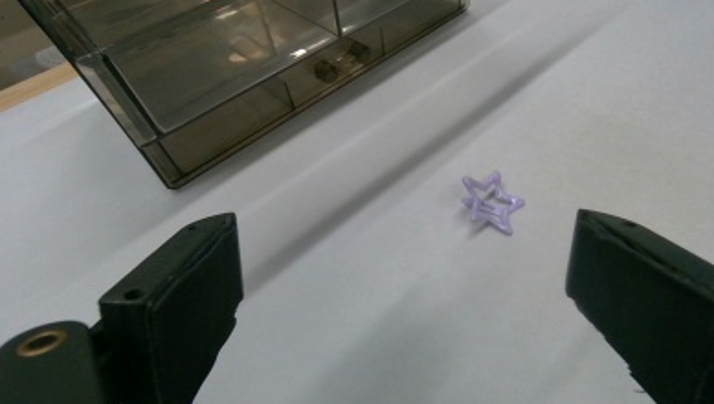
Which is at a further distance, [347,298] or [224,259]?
[347,298]

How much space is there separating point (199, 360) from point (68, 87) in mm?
324

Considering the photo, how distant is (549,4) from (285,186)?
0.226 meters

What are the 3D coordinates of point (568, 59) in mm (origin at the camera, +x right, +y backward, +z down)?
(124, -232, -84)

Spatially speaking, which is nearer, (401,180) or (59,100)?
(401,180)

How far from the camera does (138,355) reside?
6.1 cm

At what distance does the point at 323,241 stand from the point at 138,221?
0.101 metres

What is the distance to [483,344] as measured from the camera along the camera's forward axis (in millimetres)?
138

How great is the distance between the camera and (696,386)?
0.060 metres

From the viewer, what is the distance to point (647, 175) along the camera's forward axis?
0.172 meters

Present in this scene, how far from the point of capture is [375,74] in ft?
0.831

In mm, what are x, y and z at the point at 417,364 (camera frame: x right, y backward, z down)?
(21, -137, 56)

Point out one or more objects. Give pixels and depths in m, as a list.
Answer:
- purple star clip [492,202]: 0.175 m

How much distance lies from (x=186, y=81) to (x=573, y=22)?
239 mm

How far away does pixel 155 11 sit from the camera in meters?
0.165

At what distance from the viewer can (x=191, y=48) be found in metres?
0.181

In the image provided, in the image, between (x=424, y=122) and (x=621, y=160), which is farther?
(x=424, y=122)

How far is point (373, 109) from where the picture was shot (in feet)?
0.759
